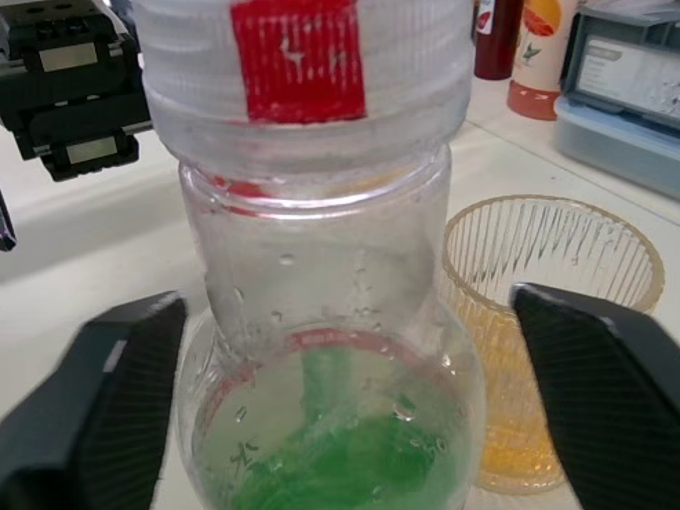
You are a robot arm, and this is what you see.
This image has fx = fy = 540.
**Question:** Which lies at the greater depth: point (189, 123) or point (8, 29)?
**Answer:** Point (8, 29).

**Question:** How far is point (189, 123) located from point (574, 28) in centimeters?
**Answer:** 40.7 cm.

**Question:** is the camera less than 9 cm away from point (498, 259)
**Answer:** Nope.

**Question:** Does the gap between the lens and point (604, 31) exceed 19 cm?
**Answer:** Yep.

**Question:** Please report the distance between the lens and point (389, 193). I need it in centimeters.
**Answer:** 6.7 cm.

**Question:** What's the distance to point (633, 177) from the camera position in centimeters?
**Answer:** 37.7 cm.

